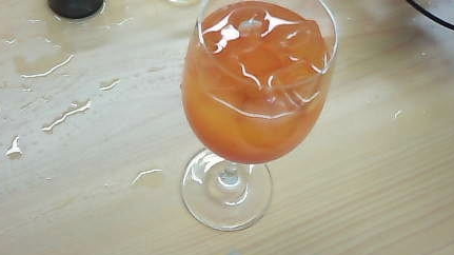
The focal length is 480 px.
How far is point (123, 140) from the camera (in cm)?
39.6
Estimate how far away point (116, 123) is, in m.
0.402
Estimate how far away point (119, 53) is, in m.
0.436
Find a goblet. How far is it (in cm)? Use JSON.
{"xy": [256, 76], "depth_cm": 22.2}
